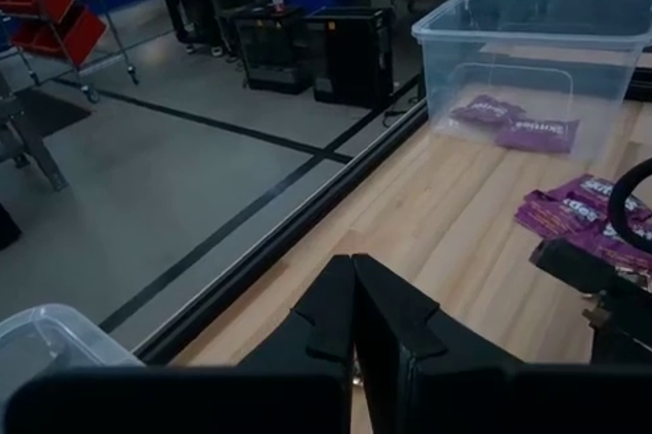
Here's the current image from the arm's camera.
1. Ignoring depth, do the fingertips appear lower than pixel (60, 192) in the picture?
yes
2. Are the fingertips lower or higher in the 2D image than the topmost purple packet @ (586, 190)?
lower
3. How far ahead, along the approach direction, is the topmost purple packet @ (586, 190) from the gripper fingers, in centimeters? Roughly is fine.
32
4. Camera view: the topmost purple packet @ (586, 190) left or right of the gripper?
right
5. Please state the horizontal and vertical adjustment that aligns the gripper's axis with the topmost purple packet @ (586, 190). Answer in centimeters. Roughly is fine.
28 right, 8 down
